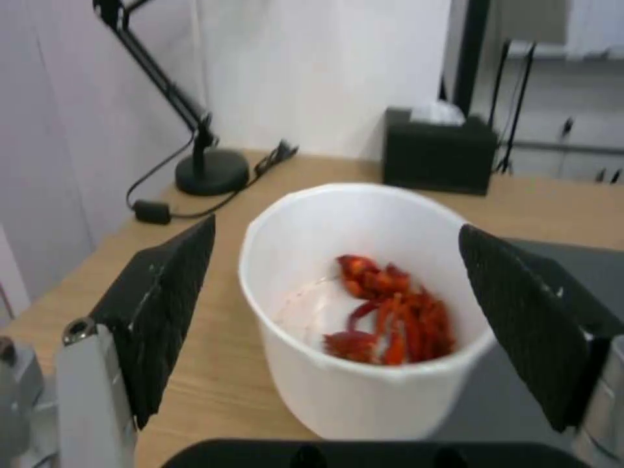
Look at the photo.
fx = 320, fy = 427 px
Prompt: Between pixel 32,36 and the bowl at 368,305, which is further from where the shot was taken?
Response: pixel 32,36

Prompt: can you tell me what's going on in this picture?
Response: a gripper with two black fingers is reaching around a white bowl holding some red crayfish-like things, on a wooden table with a lamp and a dark box behind it.

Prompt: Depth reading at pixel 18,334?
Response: around 337 mm

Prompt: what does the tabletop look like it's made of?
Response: it looks like light-coloured wood.

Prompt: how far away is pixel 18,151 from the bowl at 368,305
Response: around 823 mm

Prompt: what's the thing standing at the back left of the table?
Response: it's a black desk lamp with a round base.

